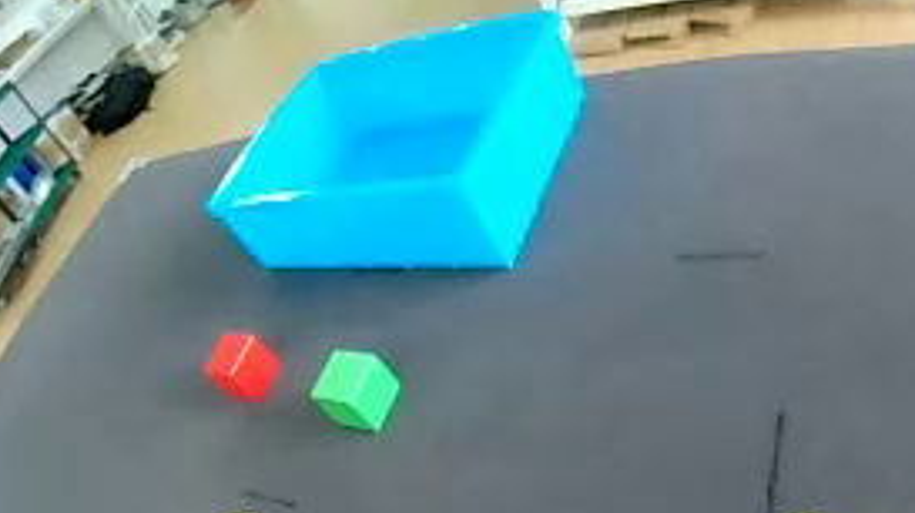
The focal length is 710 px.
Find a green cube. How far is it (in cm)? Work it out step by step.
Position in the image: (356, 390)
Edges: (321, 368), (393, 411)
Span in pixels = √((393 - 321)² + (411 - 368)²) = 84 px
Actual span ≈ 4.5 cm
Distance from the camera = focal length × actual span / span in pixels = 710 × 4.5 / 84 = 38.0 cm
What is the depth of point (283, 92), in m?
2.675
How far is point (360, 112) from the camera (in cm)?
55.9
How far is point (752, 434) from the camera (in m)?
0.285
